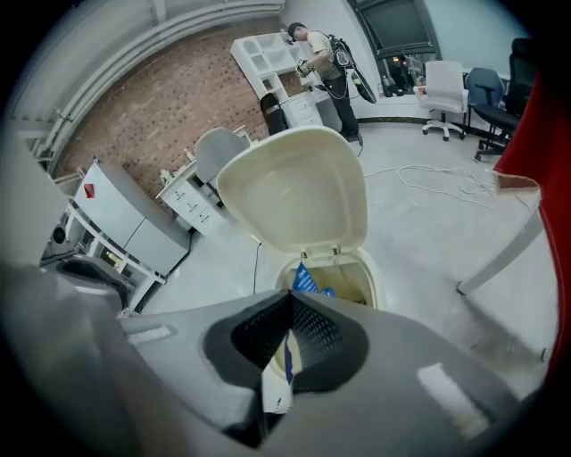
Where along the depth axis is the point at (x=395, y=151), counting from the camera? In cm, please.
98.1 cm
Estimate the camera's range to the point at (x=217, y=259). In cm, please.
112.1 cm
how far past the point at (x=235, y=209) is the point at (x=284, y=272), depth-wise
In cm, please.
10.3 cm
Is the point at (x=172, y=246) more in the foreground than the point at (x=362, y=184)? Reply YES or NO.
NO
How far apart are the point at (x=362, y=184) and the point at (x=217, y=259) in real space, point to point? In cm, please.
127.9 cm
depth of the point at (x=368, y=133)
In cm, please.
145.2 cm
